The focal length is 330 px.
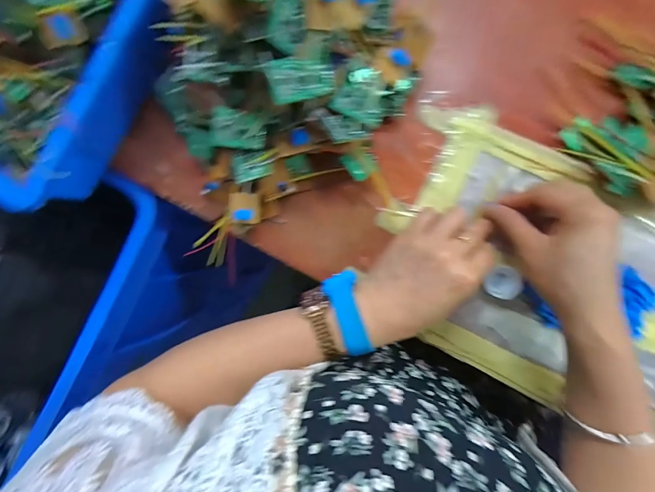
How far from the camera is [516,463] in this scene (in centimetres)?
19.8

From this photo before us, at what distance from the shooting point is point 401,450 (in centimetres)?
17.8

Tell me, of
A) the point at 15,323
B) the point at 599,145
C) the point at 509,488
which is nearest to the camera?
the point at 509,488

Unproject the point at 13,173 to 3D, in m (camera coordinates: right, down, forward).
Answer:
(-0.291, -0.067, 0.304)

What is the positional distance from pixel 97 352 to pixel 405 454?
38.9 cm

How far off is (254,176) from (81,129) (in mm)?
165

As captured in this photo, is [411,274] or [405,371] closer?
[411,274]

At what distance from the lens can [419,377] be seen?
0.311m

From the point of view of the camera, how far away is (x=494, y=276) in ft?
1.035

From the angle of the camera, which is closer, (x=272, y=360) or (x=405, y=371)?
(x=272, y=360)

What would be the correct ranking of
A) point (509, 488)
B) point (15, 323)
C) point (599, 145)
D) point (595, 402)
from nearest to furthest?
point (509, 488) < point (595, 402) < point (599, 145) < point (15, 323)

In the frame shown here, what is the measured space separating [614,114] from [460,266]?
22.0 cm

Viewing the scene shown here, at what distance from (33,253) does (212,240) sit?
282 mm

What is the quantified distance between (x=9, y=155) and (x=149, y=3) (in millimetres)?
192

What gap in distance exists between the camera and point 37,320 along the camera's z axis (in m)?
0.454

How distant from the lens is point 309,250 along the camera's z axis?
34.4 cm

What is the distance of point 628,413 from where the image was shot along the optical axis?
0.769 ft

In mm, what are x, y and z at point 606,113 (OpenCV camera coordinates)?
(259, -123, 305)

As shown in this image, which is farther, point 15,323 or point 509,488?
point 15,323

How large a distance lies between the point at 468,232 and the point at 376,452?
188mm

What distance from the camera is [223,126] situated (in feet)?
0.914

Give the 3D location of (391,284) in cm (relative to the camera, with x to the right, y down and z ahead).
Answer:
(5.0, 3.1, 25.9)

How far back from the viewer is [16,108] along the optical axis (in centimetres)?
30.7
